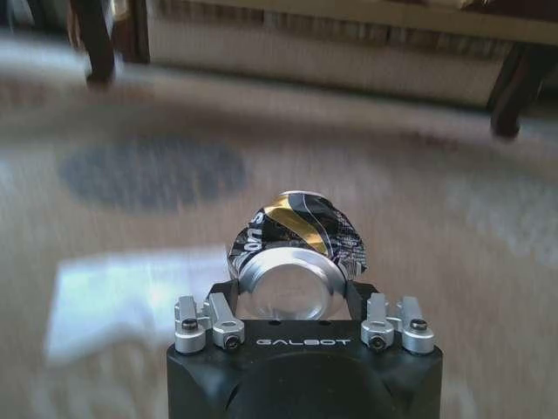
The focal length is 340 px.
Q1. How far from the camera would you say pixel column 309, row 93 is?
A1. 161.5 centimetres

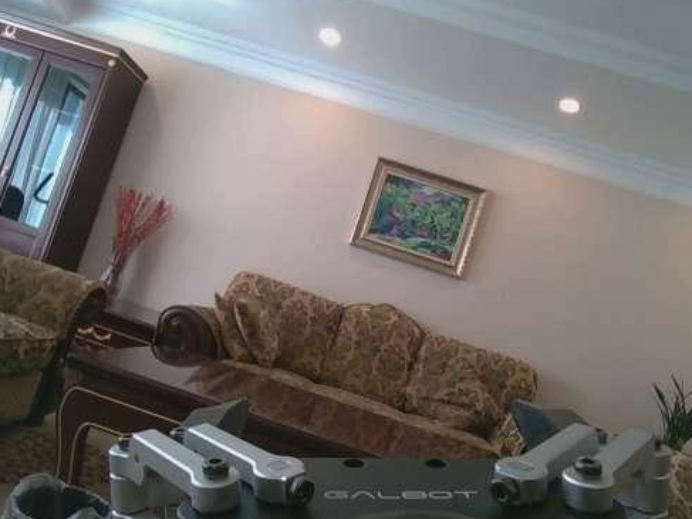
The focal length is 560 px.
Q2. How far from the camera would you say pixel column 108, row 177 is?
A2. 402.7 centimetres

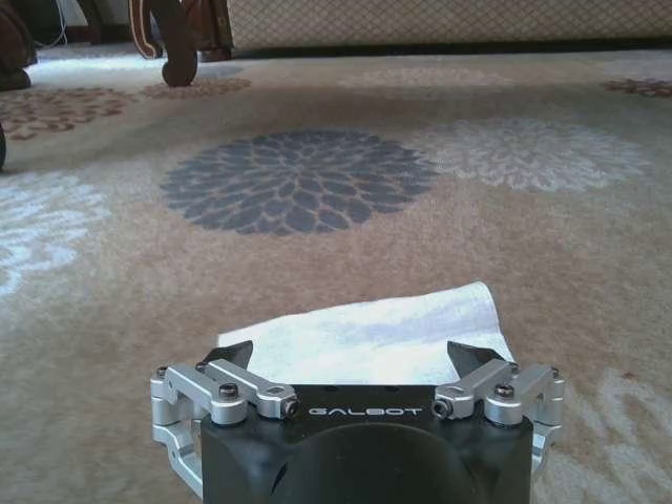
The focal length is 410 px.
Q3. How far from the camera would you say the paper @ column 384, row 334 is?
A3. 27.4 centimetres

